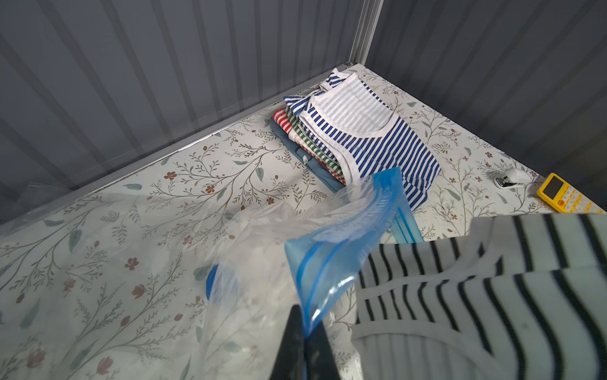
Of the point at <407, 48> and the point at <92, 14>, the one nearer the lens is the point at <92, 14>.
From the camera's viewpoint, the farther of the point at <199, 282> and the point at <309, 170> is the point at <309, 170>.
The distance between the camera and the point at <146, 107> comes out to 37.9 centimeters.
